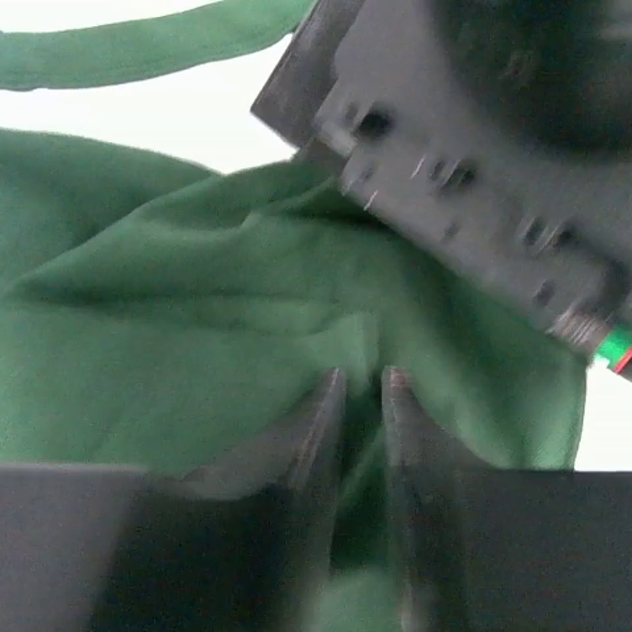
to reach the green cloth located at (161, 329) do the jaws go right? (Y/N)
N.
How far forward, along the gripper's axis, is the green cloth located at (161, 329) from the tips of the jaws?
About 0.6 in.
